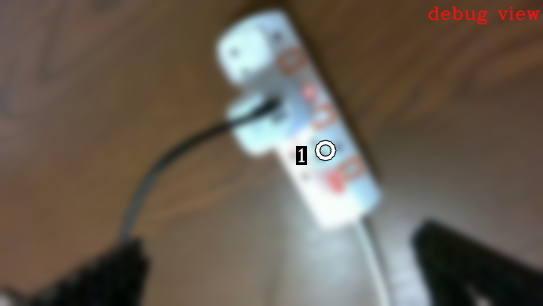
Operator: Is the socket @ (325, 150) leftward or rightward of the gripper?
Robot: Right, I think.
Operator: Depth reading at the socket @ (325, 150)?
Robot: It's 24.6 cm away.
